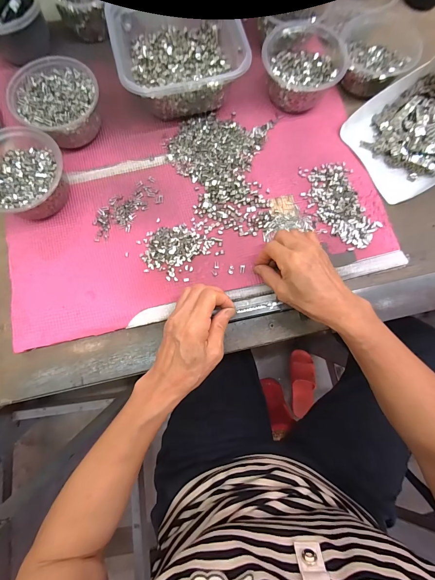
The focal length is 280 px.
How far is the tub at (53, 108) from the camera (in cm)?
39.4
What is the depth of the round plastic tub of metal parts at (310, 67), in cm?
41.2
